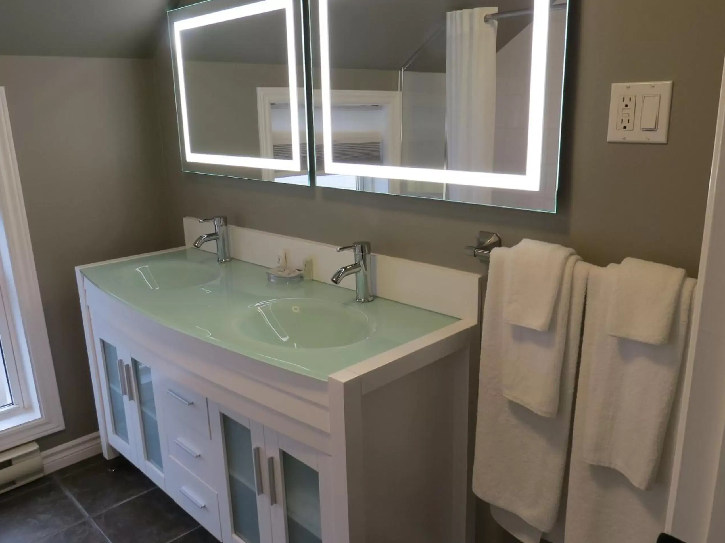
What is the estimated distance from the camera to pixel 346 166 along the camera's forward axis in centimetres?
170

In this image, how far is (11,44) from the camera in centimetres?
198

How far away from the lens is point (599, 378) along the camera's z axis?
1.14m

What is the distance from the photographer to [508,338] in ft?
4.21

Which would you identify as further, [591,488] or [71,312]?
[71,312]

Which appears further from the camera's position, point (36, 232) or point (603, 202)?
point (36, 232)

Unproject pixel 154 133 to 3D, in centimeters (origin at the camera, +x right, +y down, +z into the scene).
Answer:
(-85, -57, 245)

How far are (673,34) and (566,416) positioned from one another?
2.47 feet

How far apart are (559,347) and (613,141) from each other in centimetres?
42

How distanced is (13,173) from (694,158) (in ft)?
6.84

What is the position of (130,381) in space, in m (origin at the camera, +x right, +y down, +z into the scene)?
(-0.76, 0.36, 1.95)

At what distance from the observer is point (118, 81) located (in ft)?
7.55

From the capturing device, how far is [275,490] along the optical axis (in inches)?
57.9

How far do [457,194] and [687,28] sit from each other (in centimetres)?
57

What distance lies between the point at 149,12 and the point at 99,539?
5.99ft

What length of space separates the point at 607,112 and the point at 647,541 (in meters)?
0.84

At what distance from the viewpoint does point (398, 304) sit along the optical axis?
1620 mm

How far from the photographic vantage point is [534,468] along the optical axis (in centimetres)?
131

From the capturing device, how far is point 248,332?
1561mm

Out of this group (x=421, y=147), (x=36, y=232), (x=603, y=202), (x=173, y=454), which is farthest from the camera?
(x=36, y=232)

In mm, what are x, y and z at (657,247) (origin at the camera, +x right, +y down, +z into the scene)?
(564, -46, 1149)

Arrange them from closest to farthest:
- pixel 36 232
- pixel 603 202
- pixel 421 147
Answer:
pixel 603 202 < pixel 421 147 < pixel 36 232

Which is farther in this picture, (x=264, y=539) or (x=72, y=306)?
(x=72, y=306)
